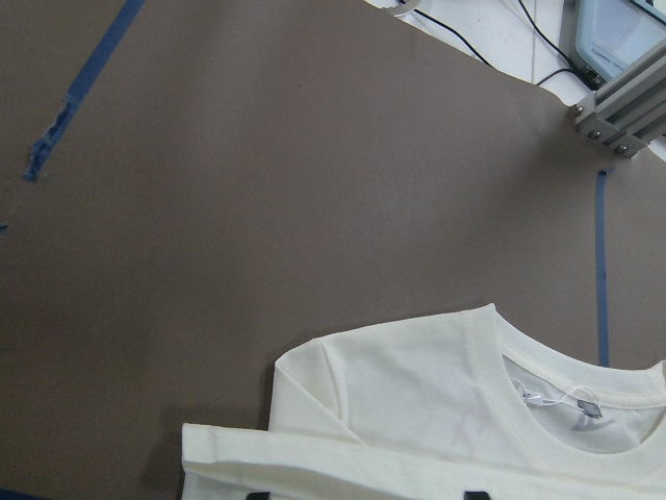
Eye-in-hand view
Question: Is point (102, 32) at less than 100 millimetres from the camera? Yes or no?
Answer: no

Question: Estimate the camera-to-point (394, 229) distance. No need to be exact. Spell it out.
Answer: three hundred thirty-two millimetres

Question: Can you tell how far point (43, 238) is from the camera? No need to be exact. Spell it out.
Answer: two hundred forty-nine millimetres

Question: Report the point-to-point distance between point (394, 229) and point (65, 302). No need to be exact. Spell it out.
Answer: two hundred two millimetres

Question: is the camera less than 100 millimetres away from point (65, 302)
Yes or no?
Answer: no

